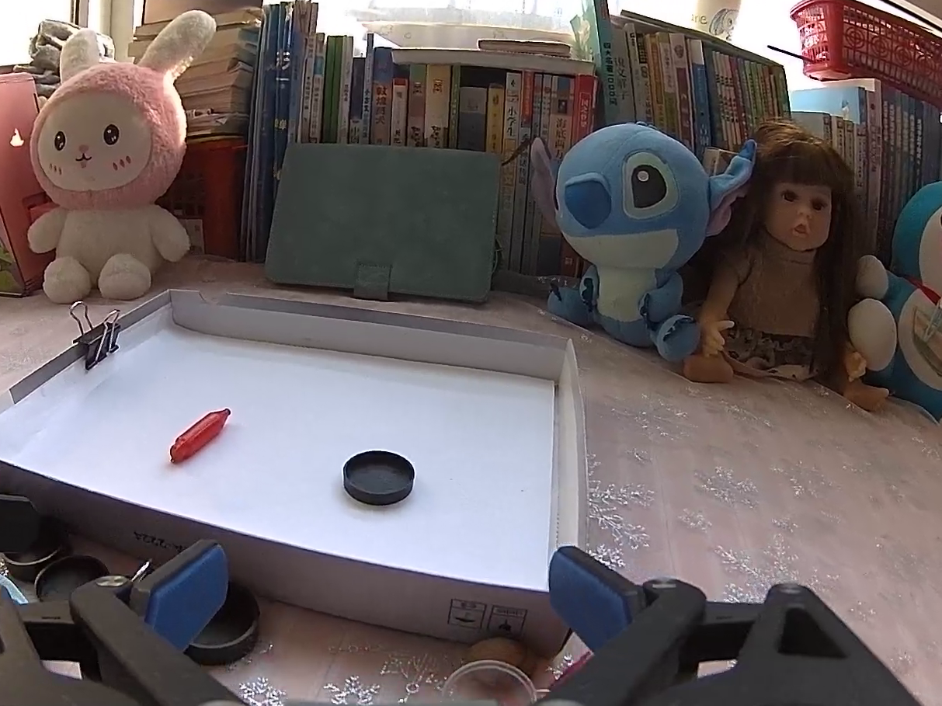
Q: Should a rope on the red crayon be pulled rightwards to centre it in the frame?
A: yes
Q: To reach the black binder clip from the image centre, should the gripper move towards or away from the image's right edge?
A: away from
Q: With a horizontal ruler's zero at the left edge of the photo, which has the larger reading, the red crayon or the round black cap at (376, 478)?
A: the round black cap
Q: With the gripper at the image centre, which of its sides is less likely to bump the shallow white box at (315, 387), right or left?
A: right
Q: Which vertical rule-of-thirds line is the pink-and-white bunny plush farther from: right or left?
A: right
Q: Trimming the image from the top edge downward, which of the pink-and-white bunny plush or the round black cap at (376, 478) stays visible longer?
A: the round black cap
